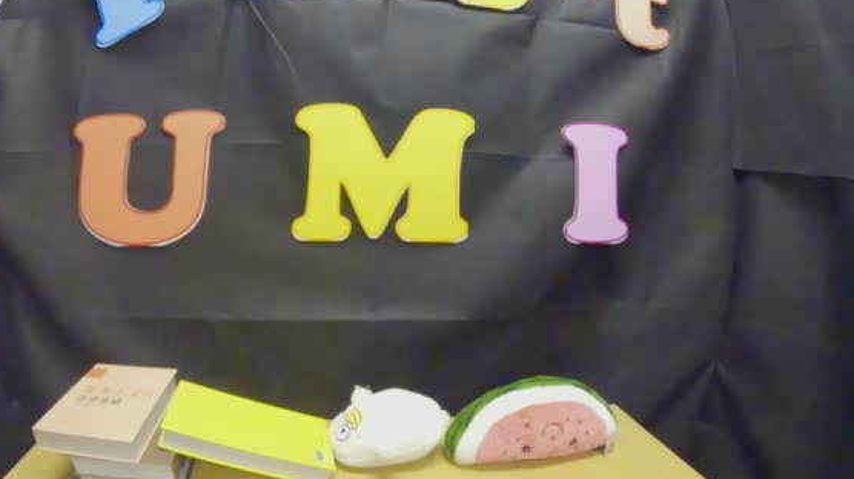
1. Counting pixel columns from the left edge, does the watermelon-shaped plush sit in a lower-numbered column than the white plush toy?
no
2. If I want to set a napkin beside the watermelon-shaped plush on the side facing the yellow book, which side of the watermelon-shaped plush is that in the image, left or right?
left
3. If the image is given a quarter turn clockwise, would the yellow book end up below or above the white plush toy?
above
